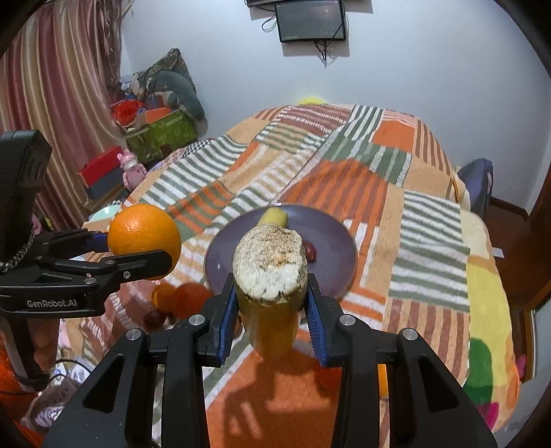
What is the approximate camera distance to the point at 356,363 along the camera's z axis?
0.053 m

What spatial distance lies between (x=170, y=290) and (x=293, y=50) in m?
1.407

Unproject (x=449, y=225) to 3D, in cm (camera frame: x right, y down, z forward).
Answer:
(30.5, -0.5, 26.5)

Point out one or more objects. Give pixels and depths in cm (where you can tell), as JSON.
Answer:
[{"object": "tomato", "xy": [191, 300], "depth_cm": 19.7}, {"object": "dark wall-mounted screen", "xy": [312, 20]}]

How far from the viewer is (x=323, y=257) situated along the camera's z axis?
0.260 metres

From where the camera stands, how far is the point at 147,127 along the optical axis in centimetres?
118.9

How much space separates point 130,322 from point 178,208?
21.9cm

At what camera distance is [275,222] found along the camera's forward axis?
0.282 m

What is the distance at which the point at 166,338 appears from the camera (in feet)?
0.225

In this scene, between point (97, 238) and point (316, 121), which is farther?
point (316, 121)

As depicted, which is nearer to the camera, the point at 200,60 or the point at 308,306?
the point at 308,306

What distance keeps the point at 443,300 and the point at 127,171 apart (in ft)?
3.836

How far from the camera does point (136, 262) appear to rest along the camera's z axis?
4.58 inches

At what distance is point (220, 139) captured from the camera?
0.517 metres

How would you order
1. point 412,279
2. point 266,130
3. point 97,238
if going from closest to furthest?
1. point 97,238
2. point 412,279
3. point 266,130

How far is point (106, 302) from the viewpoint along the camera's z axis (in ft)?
0.786

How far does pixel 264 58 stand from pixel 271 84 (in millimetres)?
198

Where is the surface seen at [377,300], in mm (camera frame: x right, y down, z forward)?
(122, 82, 210)
